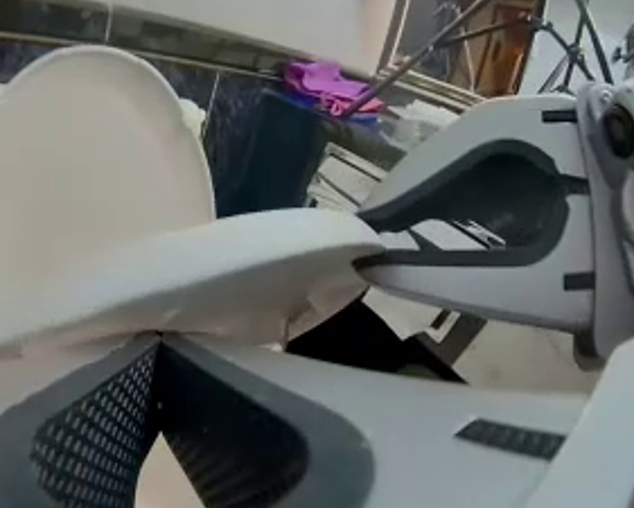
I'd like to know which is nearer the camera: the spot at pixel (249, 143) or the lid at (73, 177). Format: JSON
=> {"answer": "lid at (73, 177)"}
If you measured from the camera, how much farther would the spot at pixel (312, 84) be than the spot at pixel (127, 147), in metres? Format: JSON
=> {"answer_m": 0.311}
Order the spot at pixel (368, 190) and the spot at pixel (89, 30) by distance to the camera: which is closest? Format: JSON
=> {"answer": "spot at pixel (89, 30)"}
